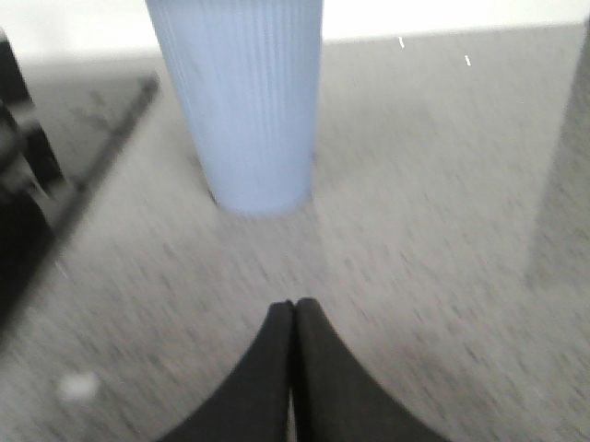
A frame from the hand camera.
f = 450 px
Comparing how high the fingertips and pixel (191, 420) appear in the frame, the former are higher.
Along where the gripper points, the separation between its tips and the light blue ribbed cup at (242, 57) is 9.5 cm.
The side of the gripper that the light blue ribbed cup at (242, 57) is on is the left.
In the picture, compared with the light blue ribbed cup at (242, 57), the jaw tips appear lower.
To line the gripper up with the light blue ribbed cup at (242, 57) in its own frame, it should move 2.2 cm left and 6.5 cm up.
